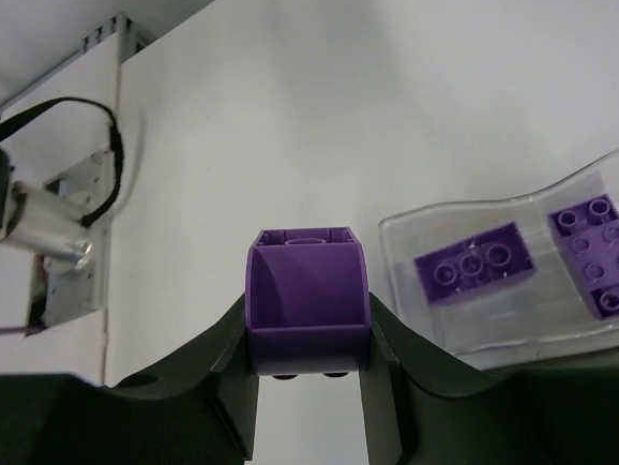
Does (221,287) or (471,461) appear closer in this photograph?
(471,461)

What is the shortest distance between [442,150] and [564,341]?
0.497ft

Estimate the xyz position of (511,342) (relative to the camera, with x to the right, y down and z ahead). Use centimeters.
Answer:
(11.9, 6.5, 24.4)

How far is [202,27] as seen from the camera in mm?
511

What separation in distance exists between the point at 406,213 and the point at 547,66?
5.48 inches

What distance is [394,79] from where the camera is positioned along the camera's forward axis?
0.347 m

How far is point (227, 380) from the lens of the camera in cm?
8.2

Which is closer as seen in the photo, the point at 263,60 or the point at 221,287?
the point at 221,287

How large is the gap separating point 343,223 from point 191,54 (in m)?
0.318

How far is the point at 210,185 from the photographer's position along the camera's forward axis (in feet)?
1.359

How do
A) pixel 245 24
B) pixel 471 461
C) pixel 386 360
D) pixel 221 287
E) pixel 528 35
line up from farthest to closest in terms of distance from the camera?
pixel 245 24
pixel 221 287
pixel 528 35
pixel 386 360
pixel 471 461

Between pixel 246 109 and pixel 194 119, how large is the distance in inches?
2.86

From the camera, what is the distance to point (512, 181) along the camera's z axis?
10.81 inches

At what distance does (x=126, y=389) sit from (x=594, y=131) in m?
0.298

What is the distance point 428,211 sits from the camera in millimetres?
296

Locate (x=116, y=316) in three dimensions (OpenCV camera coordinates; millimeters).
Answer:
(-193, 84, 421)

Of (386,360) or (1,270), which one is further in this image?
(1,270)

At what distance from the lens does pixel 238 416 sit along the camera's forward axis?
94 mm

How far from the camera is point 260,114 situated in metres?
0.412

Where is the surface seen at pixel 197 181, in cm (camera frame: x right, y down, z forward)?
(-11.2, -5.1, 42.5)

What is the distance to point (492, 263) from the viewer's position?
241 mm

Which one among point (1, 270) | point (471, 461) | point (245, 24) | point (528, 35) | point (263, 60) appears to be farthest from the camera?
point (1, 270)

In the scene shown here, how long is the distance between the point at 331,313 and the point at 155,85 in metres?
0.492
